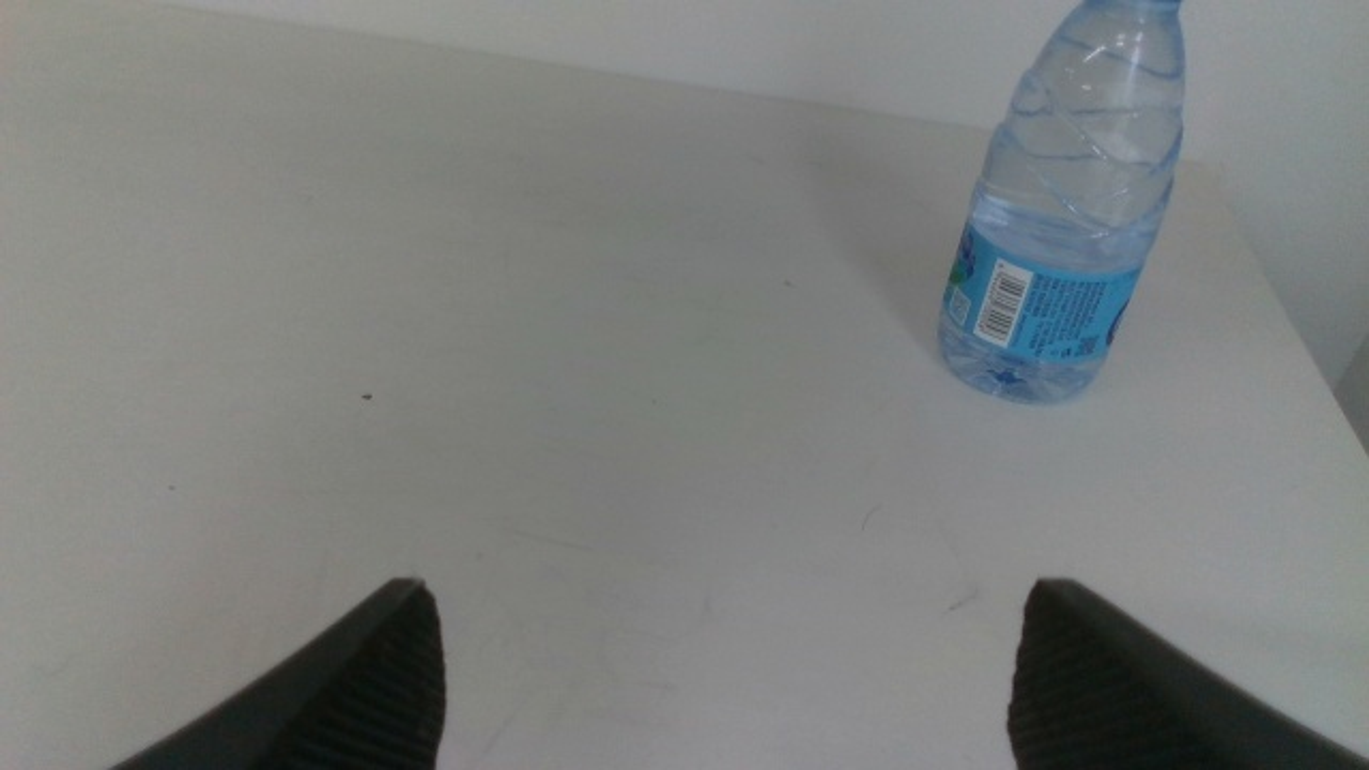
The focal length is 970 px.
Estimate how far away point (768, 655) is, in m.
0.276
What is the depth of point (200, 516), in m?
0.299
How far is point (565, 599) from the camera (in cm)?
28.6
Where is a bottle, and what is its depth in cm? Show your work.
Location: (1077, 178)
Edge pixels: (985, 163), (1160, 222)
Span in pixels = sqrt((1160 - 985)^2 + (222 - 163)^2) = 185 px
True span ≈ 6.1 cm
Distance from the camera = focal length * true span / span in pixels = 970 * 6.1 / 185 = 32.0 cm
